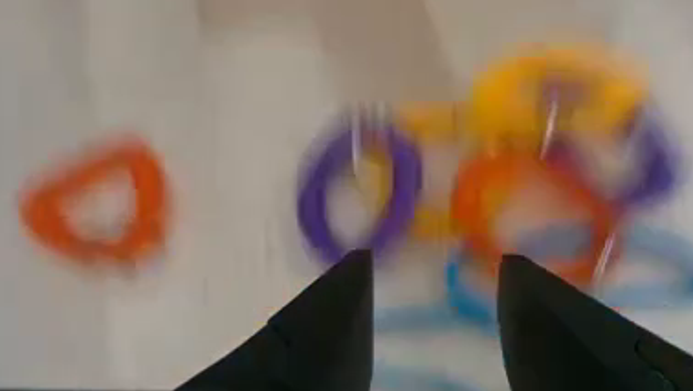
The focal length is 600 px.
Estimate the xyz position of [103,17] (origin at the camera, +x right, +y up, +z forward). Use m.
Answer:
(-0.107, 0.078, 0.263)

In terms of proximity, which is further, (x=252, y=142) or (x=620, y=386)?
(x=252, y=142)

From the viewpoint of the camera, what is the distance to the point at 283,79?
23.6 centimetres

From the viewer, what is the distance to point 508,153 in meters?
0.21

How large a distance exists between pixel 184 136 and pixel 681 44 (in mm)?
194

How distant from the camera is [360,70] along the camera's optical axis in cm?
23.2

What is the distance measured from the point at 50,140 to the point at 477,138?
0.17 metres

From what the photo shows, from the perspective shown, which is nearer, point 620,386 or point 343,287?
point 620,386

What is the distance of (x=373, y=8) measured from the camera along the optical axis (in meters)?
0.24

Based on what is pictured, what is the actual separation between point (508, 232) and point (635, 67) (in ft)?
0.27

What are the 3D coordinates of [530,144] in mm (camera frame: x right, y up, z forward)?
(66, 18, 209)

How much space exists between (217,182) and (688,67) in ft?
0.59

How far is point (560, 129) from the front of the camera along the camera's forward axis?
21.0 cm

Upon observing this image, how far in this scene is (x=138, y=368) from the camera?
0.649 ft

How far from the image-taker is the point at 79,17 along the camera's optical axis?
26.5 cm

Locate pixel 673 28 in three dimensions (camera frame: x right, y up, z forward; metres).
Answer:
(0.127, 0.065, 0.221)

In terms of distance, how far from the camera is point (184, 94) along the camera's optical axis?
0.24 m

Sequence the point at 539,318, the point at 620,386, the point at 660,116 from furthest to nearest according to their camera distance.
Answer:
1. the point at 660,116
2. the point at 539,318
3. the point at 620,386

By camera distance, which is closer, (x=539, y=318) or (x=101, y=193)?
(x=539, y=318)

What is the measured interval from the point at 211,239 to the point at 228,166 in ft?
0.10

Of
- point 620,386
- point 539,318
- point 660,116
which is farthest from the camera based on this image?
point 660,116

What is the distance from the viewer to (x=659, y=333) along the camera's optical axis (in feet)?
0.59

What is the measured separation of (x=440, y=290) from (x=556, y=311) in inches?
4.51
